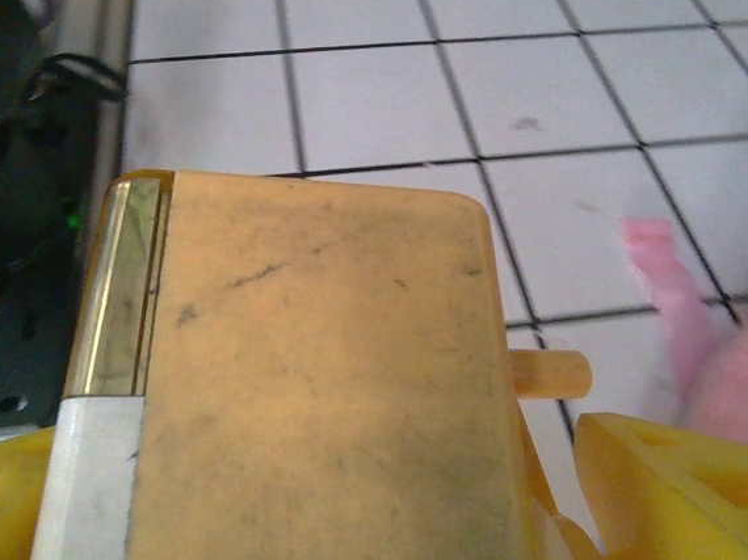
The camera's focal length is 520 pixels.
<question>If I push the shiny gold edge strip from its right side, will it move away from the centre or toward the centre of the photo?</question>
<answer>Away from the centre</answer>
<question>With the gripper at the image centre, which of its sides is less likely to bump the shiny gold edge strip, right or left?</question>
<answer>Right</answer>
